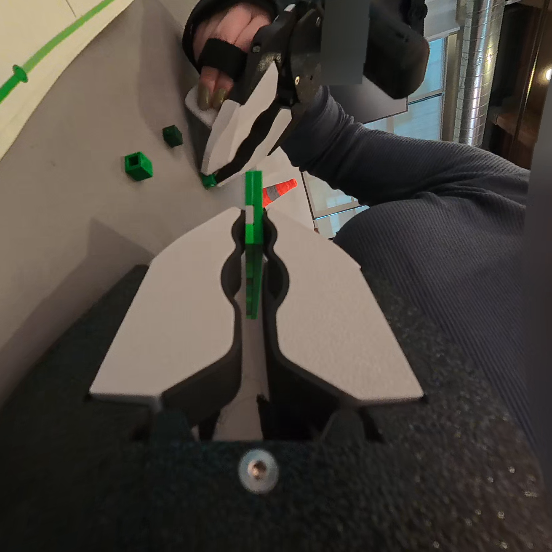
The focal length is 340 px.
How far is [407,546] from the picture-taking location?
4.9cm

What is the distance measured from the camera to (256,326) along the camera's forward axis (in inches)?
12.47

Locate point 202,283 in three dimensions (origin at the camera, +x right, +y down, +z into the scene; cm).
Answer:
(-2.0, 0.1, 8.9)

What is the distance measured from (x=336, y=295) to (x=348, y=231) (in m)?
0.34

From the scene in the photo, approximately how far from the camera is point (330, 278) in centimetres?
9.4

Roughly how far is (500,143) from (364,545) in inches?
205.85

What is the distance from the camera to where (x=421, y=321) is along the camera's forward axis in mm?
84

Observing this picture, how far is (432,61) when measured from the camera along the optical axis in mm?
4084

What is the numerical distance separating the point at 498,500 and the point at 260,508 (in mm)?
36

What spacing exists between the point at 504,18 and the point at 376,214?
4490mm

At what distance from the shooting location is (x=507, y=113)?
12.447 ft

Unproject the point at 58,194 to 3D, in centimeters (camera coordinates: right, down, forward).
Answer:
(-6.7, -2.6, 9.7)

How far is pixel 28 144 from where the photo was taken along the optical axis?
0.09 meters

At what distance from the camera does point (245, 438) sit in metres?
0.22

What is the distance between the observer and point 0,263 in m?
0.07

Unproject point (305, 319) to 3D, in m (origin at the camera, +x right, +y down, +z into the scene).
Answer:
(0.006, 0.009, 0.082)

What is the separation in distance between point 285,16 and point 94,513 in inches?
10.64
